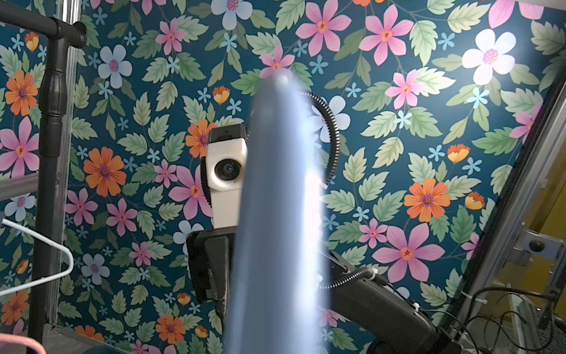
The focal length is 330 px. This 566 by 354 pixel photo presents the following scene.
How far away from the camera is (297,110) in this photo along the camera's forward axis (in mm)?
79

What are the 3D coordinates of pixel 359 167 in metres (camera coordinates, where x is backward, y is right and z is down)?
(-0.757, 0.160, -0.016)

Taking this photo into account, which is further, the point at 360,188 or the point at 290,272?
the point at 360,188

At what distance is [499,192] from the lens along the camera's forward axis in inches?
29.46

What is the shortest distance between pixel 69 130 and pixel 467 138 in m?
0.899

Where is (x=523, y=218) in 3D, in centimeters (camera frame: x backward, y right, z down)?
(-72.7, 46.7, 8.3)

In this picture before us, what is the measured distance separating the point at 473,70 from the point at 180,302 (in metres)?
0.830

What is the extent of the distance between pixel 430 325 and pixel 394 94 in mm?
429

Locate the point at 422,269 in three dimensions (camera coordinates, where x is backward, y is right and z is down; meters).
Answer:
(-0.789, 0.310, 0.200)

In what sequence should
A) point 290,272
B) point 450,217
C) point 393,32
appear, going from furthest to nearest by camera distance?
point 450,217 → point 393,32 → point 290,272

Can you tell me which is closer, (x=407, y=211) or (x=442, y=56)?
(x=442, y=56)

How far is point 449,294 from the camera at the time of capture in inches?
31.34

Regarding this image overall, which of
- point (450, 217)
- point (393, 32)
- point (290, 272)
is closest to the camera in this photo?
point (290, 272)

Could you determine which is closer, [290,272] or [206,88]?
[290,272]

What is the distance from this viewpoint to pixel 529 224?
2.395 ft

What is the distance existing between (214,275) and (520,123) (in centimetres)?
70.3

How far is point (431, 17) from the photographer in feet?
2.306

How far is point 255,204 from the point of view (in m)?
0.073

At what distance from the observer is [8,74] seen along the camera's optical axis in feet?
1.977

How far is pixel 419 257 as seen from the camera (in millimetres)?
786

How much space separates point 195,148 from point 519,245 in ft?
2.337

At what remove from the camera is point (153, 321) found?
34.41 inches

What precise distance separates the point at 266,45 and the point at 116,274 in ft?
2.236
